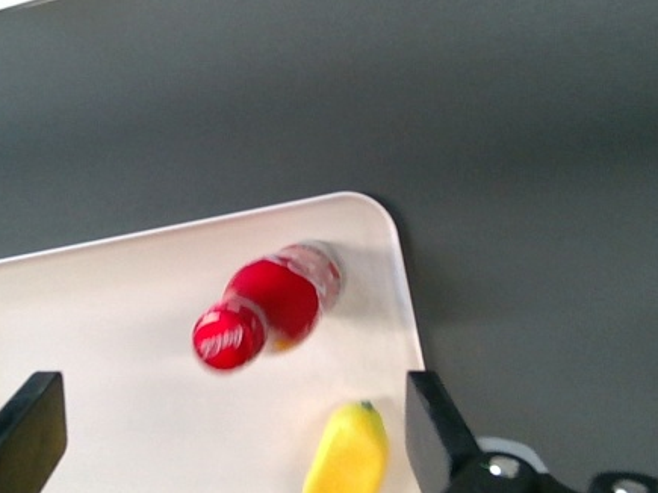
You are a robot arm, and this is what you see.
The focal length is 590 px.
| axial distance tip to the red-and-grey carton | Can't see any red-and-grey carton. |
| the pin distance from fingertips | No pin in view. |
| bottle (x, y) | (266, 309) |
